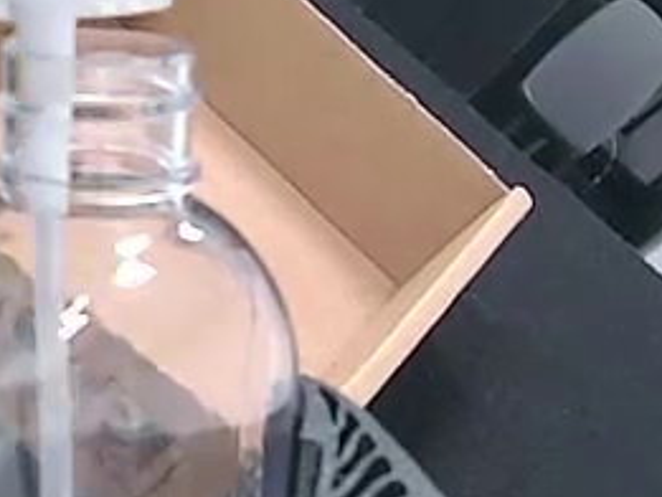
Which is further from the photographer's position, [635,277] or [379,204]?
[635,277]

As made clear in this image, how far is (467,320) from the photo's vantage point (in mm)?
380

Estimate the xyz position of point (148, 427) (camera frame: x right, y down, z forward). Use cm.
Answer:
(-1.7, 1.7, 10.5)

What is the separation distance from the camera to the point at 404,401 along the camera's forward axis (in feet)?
1.11

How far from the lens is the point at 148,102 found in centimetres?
10.3

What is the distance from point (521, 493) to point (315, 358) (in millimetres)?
70

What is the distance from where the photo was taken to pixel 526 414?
36.6 centimetres

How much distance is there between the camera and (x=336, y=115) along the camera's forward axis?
360 millimetres

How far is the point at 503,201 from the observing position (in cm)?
34.0

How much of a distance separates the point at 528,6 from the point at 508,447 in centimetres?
33.7

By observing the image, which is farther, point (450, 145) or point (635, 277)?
point (635, 277)

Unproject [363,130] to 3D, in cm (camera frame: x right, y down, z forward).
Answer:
(1.0, -3.6, 35.9)

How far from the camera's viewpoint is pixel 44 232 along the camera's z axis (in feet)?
0.34

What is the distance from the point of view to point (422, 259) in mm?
365

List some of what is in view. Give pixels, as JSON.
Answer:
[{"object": "clear bottle", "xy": [82, 371]}]

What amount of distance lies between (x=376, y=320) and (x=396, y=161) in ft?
0.18

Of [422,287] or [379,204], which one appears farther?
[379,204]

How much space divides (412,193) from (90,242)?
26.0cm
